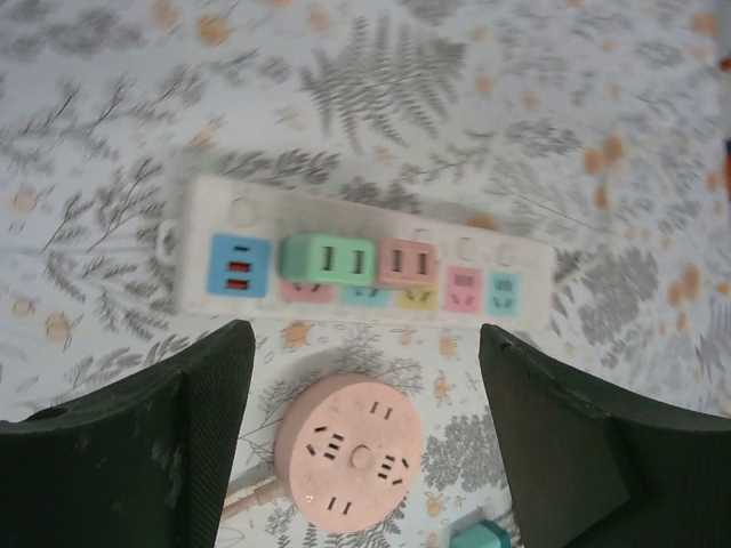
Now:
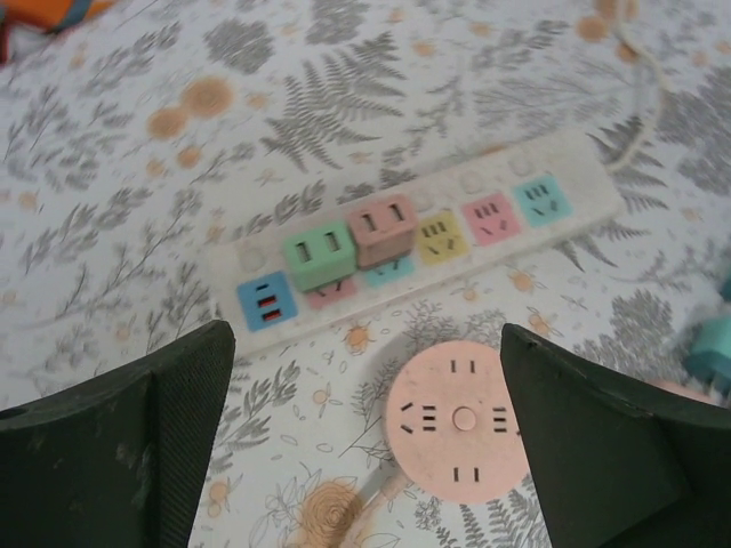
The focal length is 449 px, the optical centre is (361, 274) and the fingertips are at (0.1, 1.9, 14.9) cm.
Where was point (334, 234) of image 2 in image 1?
[362, 254]
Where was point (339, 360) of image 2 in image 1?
[269, 349]
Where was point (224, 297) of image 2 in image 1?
[196, 239]
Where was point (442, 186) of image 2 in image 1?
[443, 238]
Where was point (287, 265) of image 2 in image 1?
[277, 238]
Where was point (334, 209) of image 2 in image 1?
[349, 205]
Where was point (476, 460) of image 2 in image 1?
[353, 496]
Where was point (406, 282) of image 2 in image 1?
[374, 313]
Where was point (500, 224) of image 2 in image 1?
[467, 298]
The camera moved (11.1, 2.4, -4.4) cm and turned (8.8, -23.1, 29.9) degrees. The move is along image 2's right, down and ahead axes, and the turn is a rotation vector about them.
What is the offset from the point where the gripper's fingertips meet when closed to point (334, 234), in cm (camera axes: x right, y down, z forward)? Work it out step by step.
Match in image 1: (362, 254)
Lens distortion: small
Corrected for the turn = (362, 254) rotated by (-8.8, 23.1, -29.9) degrees = (553, 275)
Shift in x = 553 - 334 = 219 px
Pixels from centre = 553 - 361 = 192 px
Depth = (focal length · move right - pixels from centre · move ahead) / shift = (449 · 11.1 - 192 · (-4.4)) / 219 = (4983.9 - (-844.8)) / 219 = 5828.7 / 219 = 26.6 cm
Right of the camera = (x - centre x) · depth / focal length = (334 - 361) · 26.6 / 449 = -1.6 cm
Down from the camera = (y - centre y) · depth / focal length = (234 - 274) · 26.6 / 449 = -2.4 cm
Offset = (right, down, depth) - fingertips = (-1.6, -2.4, 26.6) - (0.1, 1.9, 14.9) = (-1.7, -4.3, 11.7) cm
If I closed now, would that point be between the fingertips? no
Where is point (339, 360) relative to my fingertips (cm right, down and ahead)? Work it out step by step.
Match in image 1: (269, 349)
Lens distortion: small
Corrected for the turn = (269, 349) rotated by (-8.8, 23.1, -29.9) degrees = (517, 412)
Shift in x = 517 - 339 = 178 px
Pixels from centre = 517 - 361 = 156 px
Depth = (focal length · move right - pixels from centre · move ahead) / shift = (449 · 11.1 - 156 · (-4.4)) / 178 = (4983.9 - (-686.4)) / 178 = 5670.3 / 178 = 31.9 cm
Right of the camera = (x - centre x) · depth / focal length = (339 - 361) · 31.9 / 449 = -1.6 cm
Down from the camera = (y - centre y) · depth / focal length = (360 - 274) · 31.9 / 449 = 6.1 cm
Offset = (right, down, depth) - fingertips = (-1.6, 6.1, 31.9) - (0.1, 1.9, 14.9) = (-1.7, 4.2, 17.0) cm
If I closed now, would that point be between the fingertips? no
